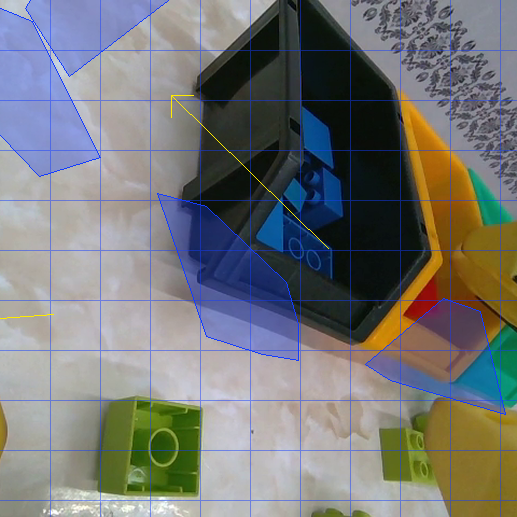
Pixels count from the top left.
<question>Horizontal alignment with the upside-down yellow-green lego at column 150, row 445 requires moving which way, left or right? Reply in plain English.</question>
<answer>For the upside-down yellow-green lego at column 150, row 445, it's left.</answer>
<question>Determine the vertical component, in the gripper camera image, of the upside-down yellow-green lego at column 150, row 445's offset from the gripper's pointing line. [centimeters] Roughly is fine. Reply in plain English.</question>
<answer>Nudge it 5 cm down.</answer>
